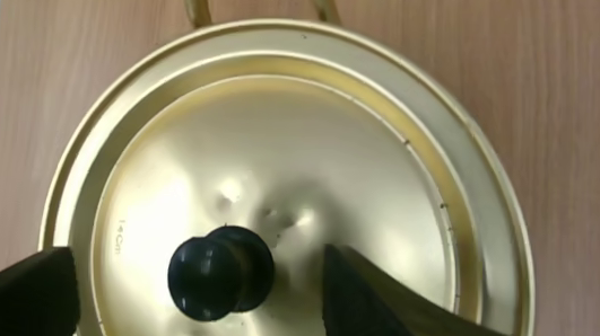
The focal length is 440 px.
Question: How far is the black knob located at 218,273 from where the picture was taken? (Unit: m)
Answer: about 0.120 m

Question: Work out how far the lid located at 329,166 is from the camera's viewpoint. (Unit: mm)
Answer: about 147 mm

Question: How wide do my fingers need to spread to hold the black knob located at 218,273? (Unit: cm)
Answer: about 2.3 cm

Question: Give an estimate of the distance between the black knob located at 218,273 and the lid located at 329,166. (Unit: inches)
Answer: about 2.1 in

